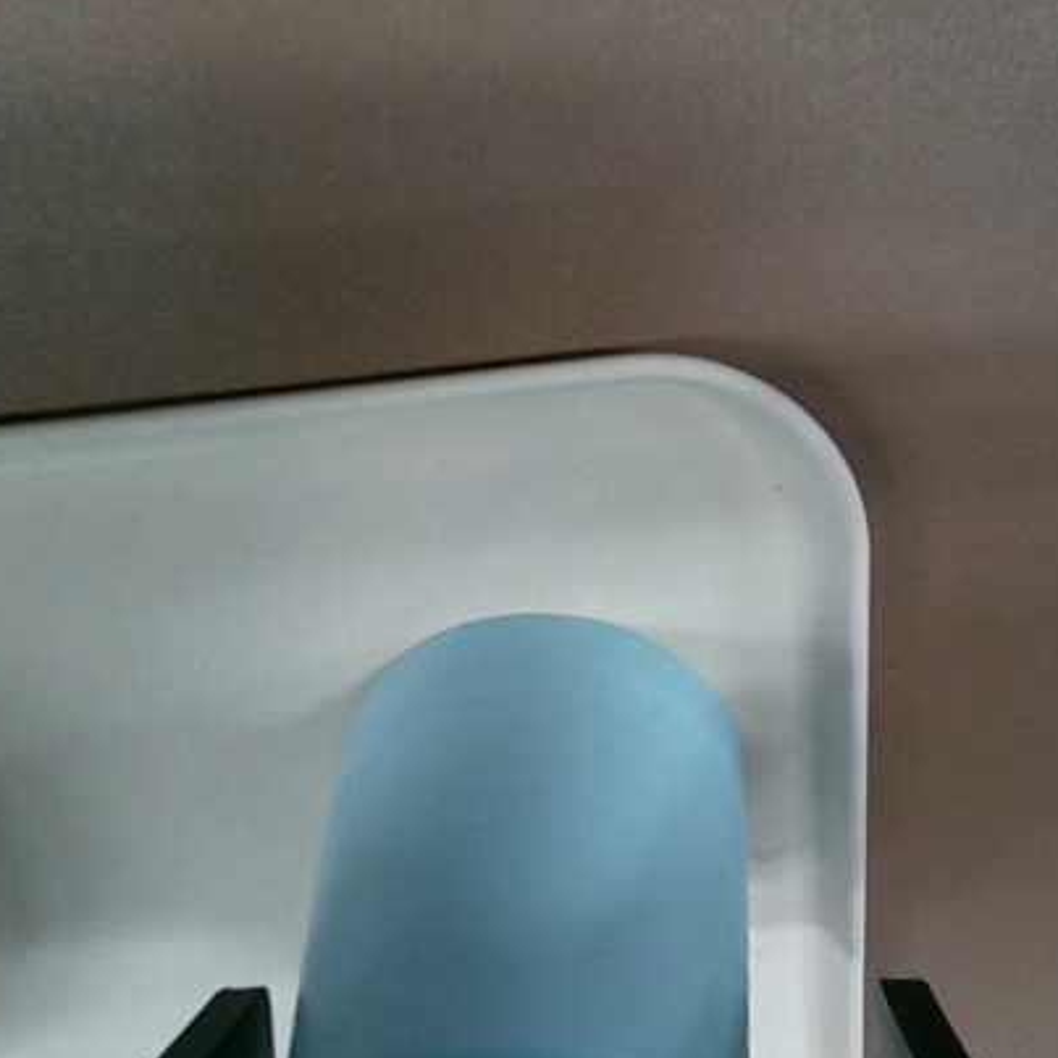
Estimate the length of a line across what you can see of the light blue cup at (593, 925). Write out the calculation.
Real size ≈ 6.2 cm
Edge pixels: (311, 925), (746, 925)
Size in pixels = 746 - 311 = 435 px
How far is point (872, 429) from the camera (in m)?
0.165
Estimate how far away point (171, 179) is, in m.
0.142
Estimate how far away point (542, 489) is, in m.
0.164
